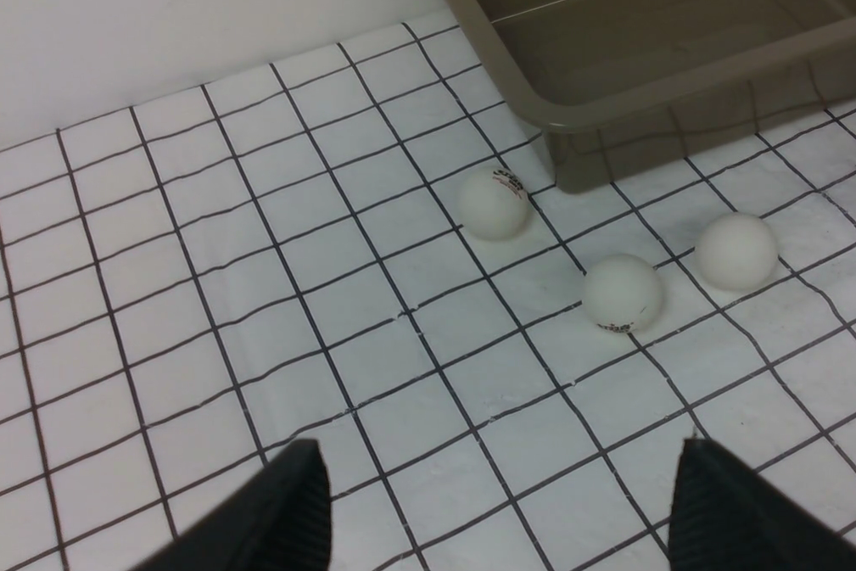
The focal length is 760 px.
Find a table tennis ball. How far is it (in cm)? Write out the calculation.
Location: (621, 290)
Opposite edges: (584, 288), (662, 298)
Apparent span = √((662 − 584)² + (298 − 288)²) = 79 px
Real span ≈ 3.9 cm
Distance from the camera = focal length × real span / apparent span = 760 × 3.9 / 79 = 37.5 cm
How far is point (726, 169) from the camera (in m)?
0.457
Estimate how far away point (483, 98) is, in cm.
50.2
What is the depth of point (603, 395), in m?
0.379
